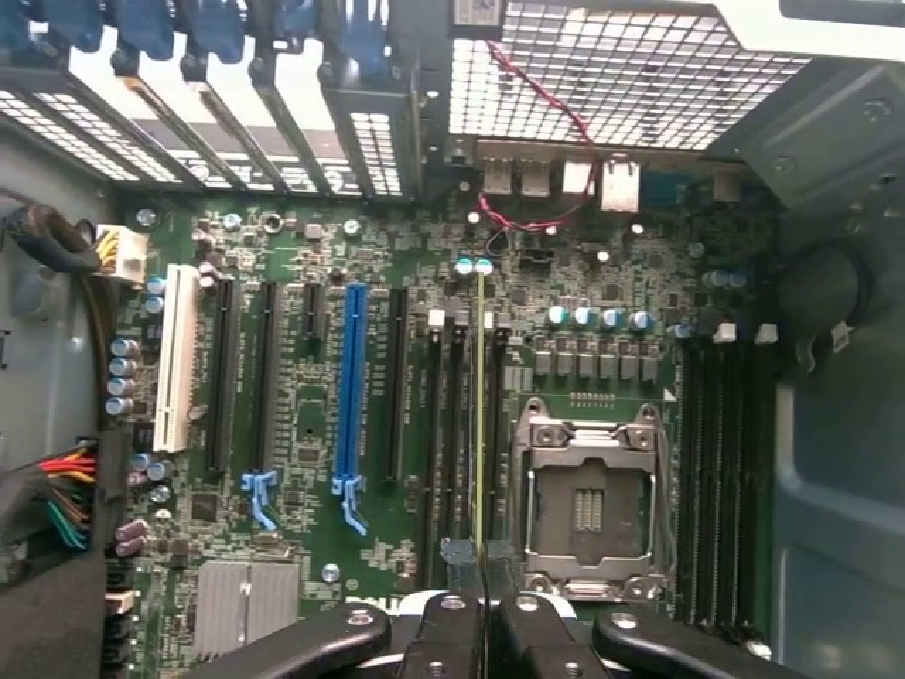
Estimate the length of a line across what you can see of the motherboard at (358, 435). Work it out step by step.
Physical span: about 29.7 cm
Endpoints: (132, 438), (749, 431)
Span in the image = sqrt((749 - 132)^2 + (438 - 431)^2) = 617 px
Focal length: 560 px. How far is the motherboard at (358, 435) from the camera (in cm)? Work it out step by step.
Depth = focal length * physical span / span in the image = 560 * 29.7 / 617 = 27.0 cm
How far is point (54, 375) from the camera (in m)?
0.24
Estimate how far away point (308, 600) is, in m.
0.26
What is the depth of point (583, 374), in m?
0.27
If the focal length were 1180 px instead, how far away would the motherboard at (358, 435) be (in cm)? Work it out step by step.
Depth = focal length * physical span / span in the image = 1180 * 29.7 / 617 = 56.8 cm
